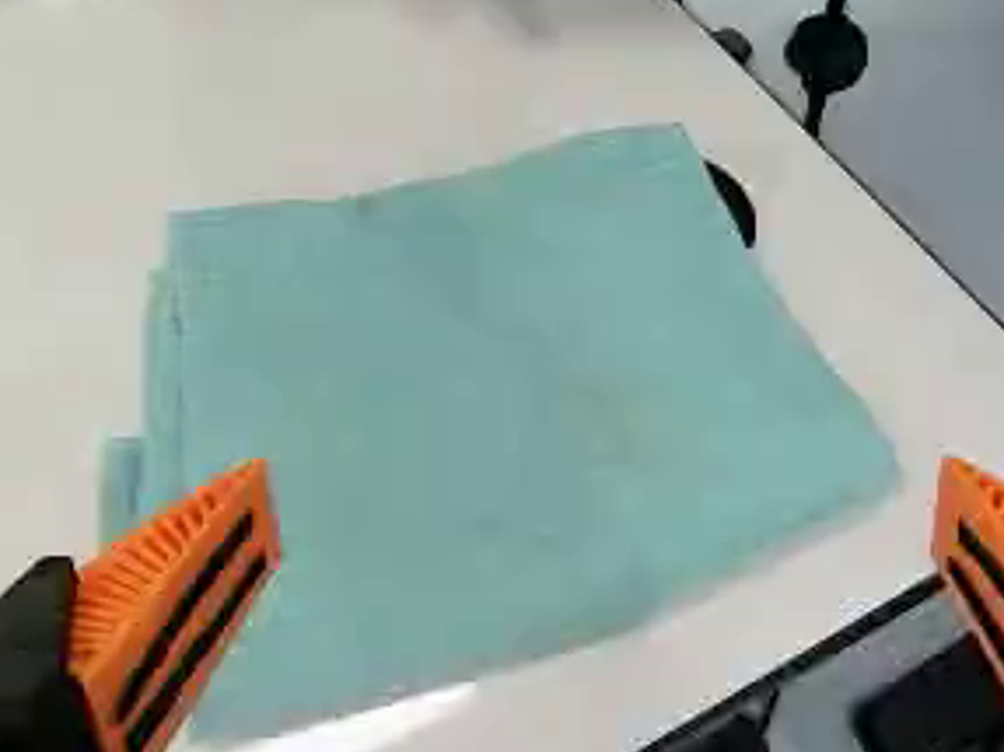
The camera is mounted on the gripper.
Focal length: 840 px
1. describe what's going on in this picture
a teal cloth lies folded on a pale white table, with a bit of something black peeking out by its right edge. two orange gripper fingers with dark slots reach in from the bottom left and right. past the table's edges there's a greyish area with some black objects.
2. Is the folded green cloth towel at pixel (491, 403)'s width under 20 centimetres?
No
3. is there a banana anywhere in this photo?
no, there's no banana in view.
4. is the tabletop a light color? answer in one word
yes
